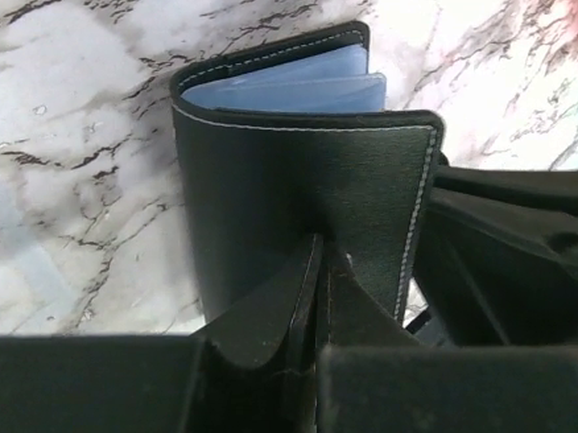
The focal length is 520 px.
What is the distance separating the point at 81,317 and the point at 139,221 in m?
0.036

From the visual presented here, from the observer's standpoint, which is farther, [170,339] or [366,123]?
[366,123]

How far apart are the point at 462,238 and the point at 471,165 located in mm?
152

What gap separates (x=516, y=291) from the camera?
0.153 metres

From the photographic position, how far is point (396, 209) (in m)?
0.144

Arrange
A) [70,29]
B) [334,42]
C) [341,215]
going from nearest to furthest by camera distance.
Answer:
1. [70,29]
2. [341,215]
3. [334,42]

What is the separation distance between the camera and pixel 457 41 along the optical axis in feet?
0.732

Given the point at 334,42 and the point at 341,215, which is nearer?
the point at 341,215

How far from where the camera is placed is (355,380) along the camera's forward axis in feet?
0.104

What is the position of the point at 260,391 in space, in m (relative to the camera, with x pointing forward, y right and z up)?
(0.051, -0.003, -0.017)

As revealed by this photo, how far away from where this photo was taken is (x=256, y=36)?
15.5 centimetres

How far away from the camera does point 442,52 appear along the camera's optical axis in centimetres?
22.0

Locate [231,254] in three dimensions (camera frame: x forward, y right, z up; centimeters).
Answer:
(15.9, -1.7, -1.1)

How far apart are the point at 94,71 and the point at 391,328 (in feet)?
0.318

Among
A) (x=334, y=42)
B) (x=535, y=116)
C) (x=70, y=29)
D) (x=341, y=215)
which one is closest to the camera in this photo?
(x=70, y=29)

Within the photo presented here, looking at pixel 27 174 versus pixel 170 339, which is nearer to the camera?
pixel 170 339

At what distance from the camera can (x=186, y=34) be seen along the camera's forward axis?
0.462 ft

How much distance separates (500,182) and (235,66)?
0.092 meters

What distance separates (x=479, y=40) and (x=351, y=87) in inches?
4.41

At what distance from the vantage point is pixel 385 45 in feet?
0.636

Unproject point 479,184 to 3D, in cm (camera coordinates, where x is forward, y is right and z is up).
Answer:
(16.7, 6.4, 1.1)

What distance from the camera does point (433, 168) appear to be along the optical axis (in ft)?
0.453

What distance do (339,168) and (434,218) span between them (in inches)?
1.95
